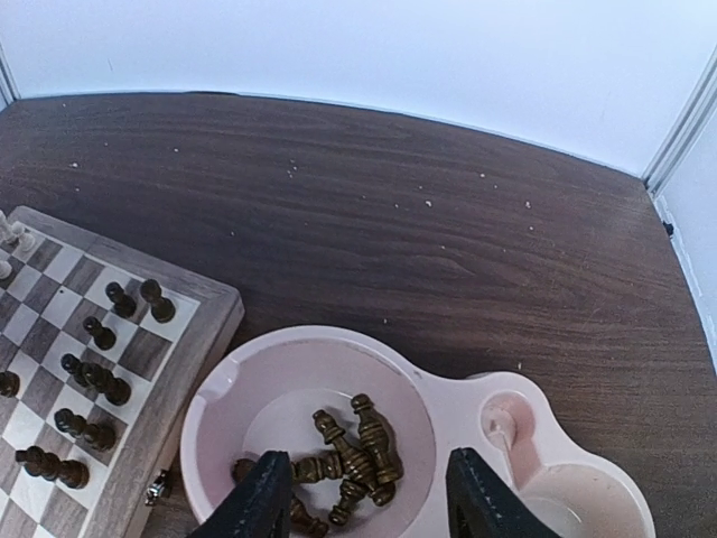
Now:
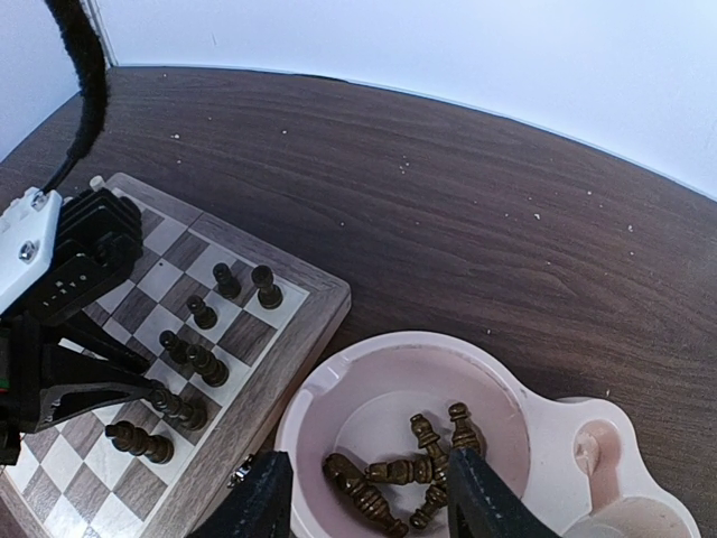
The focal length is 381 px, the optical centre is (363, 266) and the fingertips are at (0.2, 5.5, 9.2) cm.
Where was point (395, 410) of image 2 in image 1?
[297, 409]
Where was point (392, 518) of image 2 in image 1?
[310, 517]
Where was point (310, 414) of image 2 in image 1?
[207, 420]
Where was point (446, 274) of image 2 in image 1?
[337, 269]
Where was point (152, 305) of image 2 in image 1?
[56, 332]
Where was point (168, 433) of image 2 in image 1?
[82, 457]
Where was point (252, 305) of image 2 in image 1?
[147, 321]
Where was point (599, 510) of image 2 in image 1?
[525, 483]
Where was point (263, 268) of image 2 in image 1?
[150, 282]
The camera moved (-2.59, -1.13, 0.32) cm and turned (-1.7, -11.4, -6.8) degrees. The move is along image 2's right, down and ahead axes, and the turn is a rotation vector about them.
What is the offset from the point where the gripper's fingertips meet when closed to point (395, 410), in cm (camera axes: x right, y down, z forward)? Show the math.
In image 1: (297, 409)
Lens distortion: too large to triangulate
Depth by eye ≈ 22.9 cm
Right of the camera ≈ 2.0 cm
Down from the camera ≈ 9.2 cm
Offset = (right, down, depth) - fingertips = (2.0, 9.2, 22.9) - (0.2, 5.5, 9.2) = (1.8, 3.7, 13.7) cm
Between the fingers? no
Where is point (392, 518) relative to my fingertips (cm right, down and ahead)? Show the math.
In image 1: (310, 517)
Lens distortion: too large to triangulate
Depth by eye ≈ 18.4 cm
Right of the camera ≈ 1.6 cm
Down from the camera ≈ 14.4 cm
Offset = (right, down, depth) - fingertips = (1.6, 14.4, 18.4) - (0.2, 5.5, 9.2) = (1.4, 8.9, 9.2) cm
Between the fingers? no
